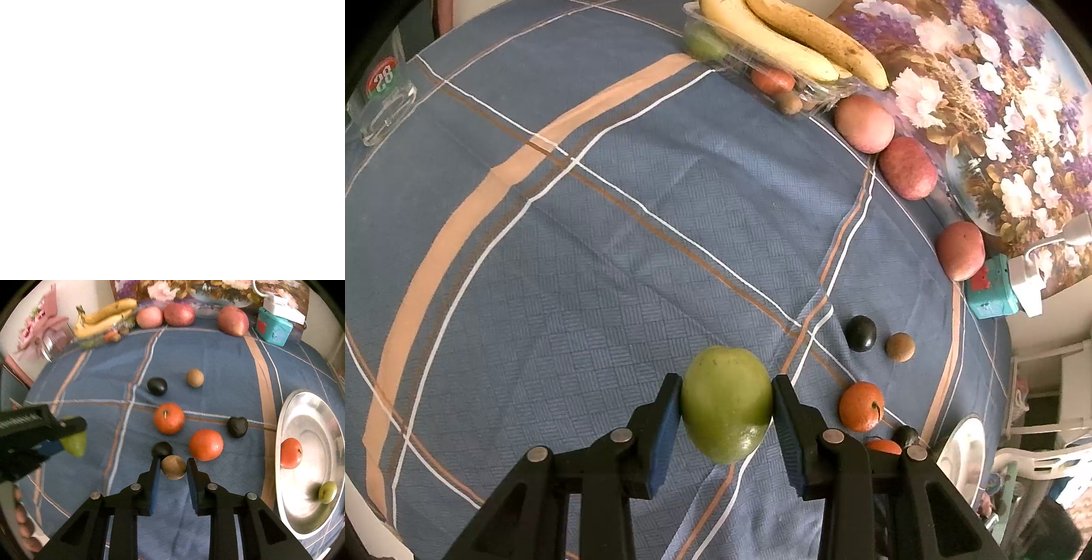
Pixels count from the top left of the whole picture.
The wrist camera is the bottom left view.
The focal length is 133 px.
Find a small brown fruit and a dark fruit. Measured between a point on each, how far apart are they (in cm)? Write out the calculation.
Small brown fruit: at (173, 467), depth ≈ 12.5 cm
Dark fruit: at (162, 449), depth ≈ 14.7 cm
Difference in the image plane ≈ 1.9 cm
Depth difference = 14.7 - 12.5 = 2.2 cm
Straight-line distance = √(difference in the image plane² + depth difference²) = √(1.9² + 2.2²) = 2.9 cm
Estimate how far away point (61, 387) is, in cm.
25.6
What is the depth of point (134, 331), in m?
0.28
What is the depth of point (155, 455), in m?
0.15
